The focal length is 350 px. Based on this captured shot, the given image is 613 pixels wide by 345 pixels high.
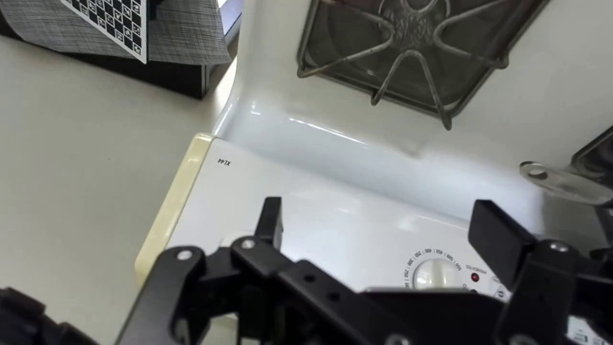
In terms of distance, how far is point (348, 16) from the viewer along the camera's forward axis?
37.7 cm

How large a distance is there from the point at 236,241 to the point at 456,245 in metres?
0.337

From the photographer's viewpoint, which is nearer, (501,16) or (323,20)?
(501,16)

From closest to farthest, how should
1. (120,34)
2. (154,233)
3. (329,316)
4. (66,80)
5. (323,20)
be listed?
(329,316)
(154,233)
(323,20)
(120,34)
(66,80)

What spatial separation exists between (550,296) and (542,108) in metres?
0.414

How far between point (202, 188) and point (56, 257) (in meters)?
0.332

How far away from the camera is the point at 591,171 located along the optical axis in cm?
45.0

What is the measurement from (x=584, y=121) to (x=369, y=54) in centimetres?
26.8

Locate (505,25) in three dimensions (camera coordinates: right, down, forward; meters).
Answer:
(0.195, -0.147, 0.349)

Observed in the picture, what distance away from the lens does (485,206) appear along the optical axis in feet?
0.483

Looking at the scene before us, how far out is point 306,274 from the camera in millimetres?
92

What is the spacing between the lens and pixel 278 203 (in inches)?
5.75

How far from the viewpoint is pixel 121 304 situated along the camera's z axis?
506mm

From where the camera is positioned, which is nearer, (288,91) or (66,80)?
(288,91)

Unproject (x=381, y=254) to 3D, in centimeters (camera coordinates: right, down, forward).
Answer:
(7.7, 8.5, 37.3)

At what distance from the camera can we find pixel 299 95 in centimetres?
48.1

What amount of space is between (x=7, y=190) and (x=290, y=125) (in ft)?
1.556

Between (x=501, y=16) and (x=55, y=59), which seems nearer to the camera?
(x=501, y=16)

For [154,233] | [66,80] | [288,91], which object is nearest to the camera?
[154,233]

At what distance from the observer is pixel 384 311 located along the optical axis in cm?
7.7

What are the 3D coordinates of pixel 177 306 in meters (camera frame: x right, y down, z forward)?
(-0.032, 0.033, 0.086)

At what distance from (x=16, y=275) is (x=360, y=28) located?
575mm

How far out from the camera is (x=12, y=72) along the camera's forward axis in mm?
683
